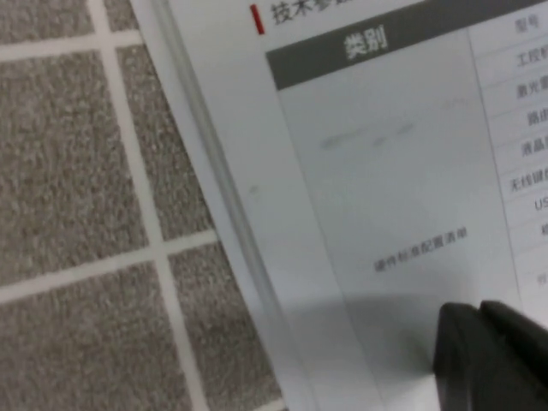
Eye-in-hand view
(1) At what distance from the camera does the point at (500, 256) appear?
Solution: 12.4 cm
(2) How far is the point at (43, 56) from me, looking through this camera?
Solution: 9.9 cm
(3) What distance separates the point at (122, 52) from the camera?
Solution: 10.4 cm
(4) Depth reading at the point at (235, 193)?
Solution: 11.2 cm
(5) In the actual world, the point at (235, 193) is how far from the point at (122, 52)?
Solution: 3.6 cm
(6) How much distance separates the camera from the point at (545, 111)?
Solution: 12.1 cm
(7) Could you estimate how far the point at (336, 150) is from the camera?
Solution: 11.4 cm
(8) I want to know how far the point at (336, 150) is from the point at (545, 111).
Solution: 5.1 cm
